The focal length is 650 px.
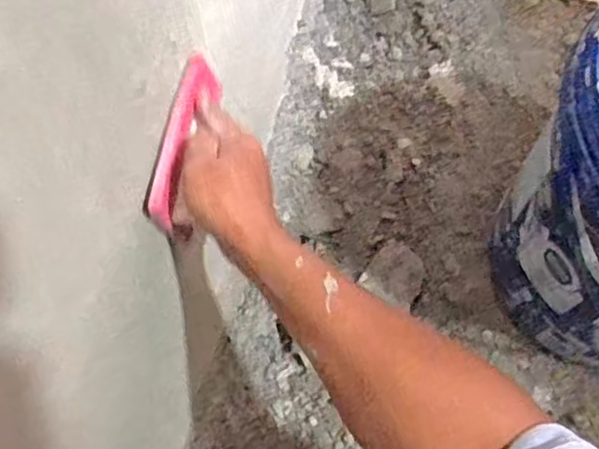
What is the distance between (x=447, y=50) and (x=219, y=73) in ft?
1.408

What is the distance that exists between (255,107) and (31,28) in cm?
38.7

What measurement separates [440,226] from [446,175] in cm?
7.3

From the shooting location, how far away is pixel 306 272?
44.1 centimetres

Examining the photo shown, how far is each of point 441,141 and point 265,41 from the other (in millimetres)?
264

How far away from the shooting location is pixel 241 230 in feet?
1.511

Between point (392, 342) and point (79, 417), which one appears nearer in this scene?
point (392, 342)

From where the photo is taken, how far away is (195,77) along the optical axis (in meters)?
0.551

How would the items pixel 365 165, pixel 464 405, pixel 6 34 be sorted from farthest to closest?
pixel 365 165
pixel 464 405
pixel 6 34

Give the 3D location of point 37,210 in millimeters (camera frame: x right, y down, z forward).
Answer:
(-145, -9, 381)

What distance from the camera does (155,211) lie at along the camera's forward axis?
1.687 ft

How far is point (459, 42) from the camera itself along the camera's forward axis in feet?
3.002

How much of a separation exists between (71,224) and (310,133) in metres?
0.498

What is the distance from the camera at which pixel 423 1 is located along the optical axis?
3.188 ft

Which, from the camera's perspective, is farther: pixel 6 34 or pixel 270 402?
pixel 270 402

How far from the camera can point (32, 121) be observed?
36.5 centimetres

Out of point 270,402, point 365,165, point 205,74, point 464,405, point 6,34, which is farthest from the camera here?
point 365,165

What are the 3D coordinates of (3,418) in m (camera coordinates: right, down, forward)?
(-0.158, 0.104, 0.377)

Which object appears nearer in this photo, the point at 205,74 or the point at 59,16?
the point at 59,16

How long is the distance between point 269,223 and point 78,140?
0.137m

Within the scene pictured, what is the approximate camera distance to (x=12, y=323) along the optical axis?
14.73 inches

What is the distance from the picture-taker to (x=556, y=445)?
0.333 meters

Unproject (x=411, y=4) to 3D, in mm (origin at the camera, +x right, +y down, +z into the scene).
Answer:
(175, -342, 973)
